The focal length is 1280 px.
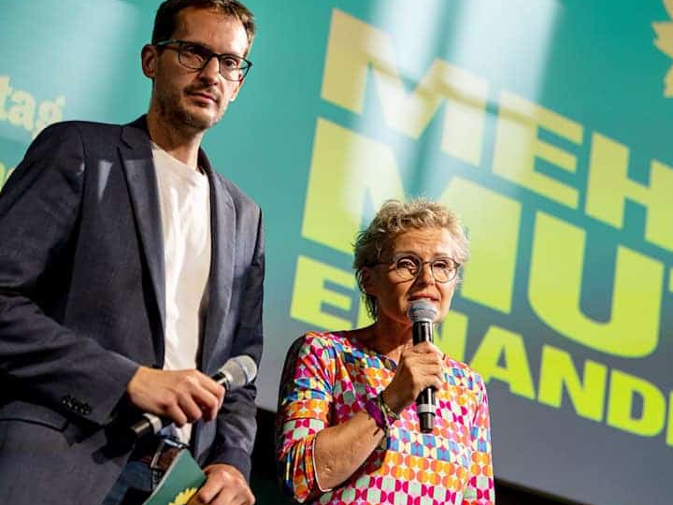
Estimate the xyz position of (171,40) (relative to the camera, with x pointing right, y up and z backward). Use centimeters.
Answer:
(-29, 37, -224)

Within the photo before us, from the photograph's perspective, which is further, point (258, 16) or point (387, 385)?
point (258, 16)

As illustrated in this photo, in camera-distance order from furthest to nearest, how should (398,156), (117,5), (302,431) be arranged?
1. (398,156)
2. (117,5)
3. (302,431)

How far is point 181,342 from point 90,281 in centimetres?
19

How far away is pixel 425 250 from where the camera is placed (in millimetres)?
2582

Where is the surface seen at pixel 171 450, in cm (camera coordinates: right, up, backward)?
(-26, -31, -204)

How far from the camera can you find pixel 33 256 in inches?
78.6

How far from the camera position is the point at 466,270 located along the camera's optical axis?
12.2 feet

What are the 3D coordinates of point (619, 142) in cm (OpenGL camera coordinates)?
(93, 36, -420)

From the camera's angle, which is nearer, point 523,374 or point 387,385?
point 387,385

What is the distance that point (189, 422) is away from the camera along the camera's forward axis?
195 cm

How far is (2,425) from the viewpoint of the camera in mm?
1929

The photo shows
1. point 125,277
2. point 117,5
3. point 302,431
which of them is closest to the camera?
point 125,277

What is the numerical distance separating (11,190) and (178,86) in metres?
0.34

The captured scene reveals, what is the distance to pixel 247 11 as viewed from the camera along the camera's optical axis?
7.52 feet

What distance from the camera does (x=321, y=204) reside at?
3370mm

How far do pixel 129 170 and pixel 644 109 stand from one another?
258cm

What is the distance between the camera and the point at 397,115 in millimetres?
3603

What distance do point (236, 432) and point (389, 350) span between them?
0.51 meters

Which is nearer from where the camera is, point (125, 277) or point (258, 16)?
point (125, 277)

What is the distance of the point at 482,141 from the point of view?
3821mm

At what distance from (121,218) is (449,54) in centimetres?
190

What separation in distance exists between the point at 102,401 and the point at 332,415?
69 cm
